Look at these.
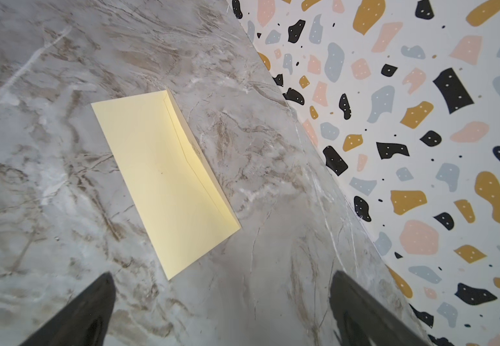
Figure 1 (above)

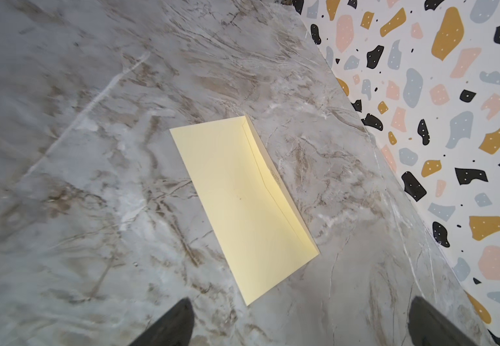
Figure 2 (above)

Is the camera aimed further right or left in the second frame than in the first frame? left
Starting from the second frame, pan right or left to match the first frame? right
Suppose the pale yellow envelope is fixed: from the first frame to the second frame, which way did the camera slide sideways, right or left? left
